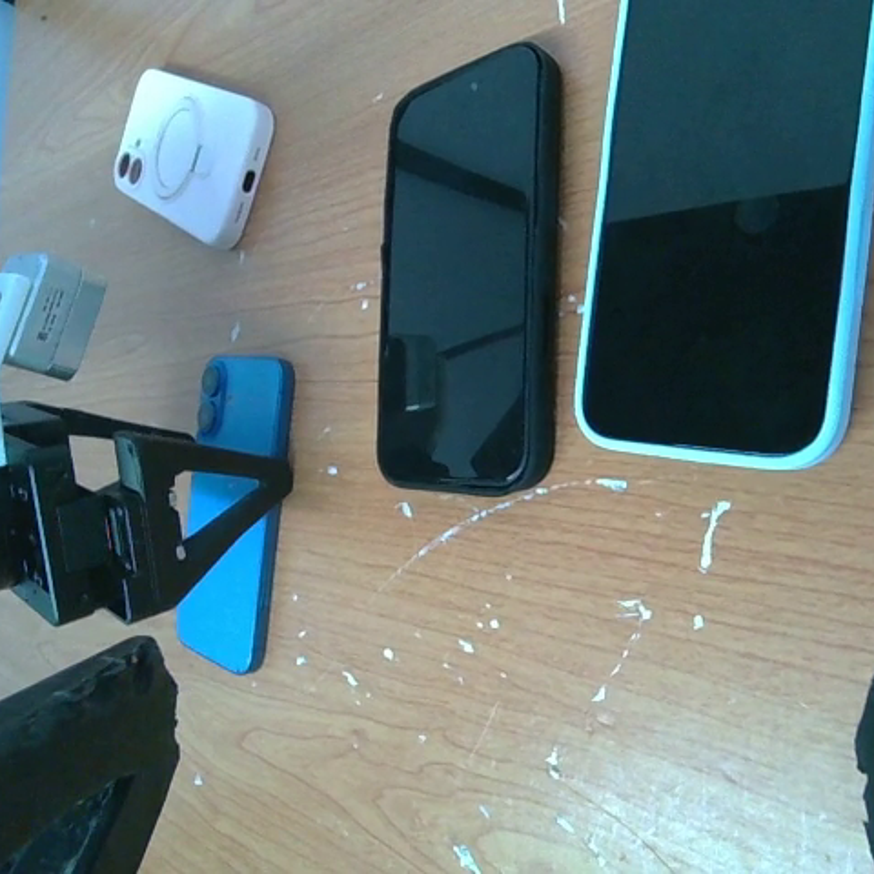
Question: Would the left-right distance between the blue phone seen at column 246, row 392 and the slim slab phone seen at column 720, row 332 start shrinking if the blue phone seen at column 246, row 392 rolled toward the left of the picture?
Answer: no

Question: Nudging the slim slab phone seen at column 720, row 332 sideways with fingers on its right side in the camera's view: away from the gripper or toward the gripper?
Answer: toward the gripper

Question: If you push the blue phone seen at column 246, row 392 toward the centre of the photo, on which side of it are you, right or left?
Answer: left

